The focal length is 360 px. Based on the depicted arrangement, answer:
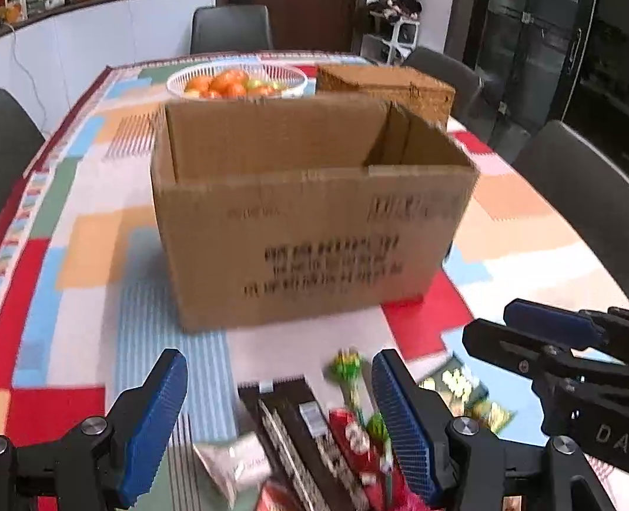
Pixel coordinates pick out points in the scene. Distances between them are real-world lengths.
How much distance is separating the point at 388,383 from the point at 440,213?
0.187m

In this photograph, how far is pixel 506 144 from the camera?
1605 mm

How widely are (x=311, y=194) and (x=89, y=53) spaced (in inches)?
78.10

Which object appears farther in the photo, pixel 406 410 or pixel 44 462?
pixel 406 410

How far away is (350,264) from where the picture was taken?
0.899 feet

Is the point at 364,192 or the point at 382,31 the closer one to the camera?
the point at 364,192

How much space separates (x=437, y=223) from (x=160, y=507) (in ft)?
0.947

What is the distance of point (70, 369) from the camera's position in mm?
244

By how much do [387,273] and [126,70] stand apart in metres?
1.045

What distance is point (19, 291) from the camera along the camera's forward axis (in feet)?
0.943

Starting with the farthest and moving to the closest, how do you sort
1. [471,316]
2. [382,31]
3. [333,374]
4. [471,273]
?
1. [382,31]
2. [471,273]
3. [471,316]
4. [333,374]

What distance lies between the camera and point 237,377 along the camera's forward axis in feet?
0.877

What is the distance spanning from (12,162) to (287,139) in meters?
0.756

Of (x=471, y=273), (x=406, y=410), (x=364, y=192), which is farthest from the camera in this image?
(x=471, y=273)

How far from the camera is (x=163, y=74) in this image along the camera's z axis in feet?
2.762

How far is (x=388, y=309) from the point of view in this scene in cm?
33.5

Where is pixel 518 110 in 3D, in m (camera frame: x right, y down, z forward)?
(1.012, -0.703, 1.461)

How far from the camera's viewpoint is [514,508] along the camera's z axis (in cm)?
17.4

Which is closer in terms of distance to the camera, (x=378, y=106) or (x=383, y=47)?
(x=378, y=106)

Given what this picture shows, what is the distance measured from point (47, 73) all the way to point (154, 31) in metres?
0.597

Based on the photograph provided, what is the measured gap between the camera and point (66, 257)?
333mm

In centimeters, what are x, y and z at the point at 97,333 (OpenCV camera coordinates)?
(-19.2, 6.9, 27.5)

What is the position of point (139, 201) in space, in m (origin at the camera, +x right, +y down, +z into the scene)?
(-0.220, -0.070, 0.416)
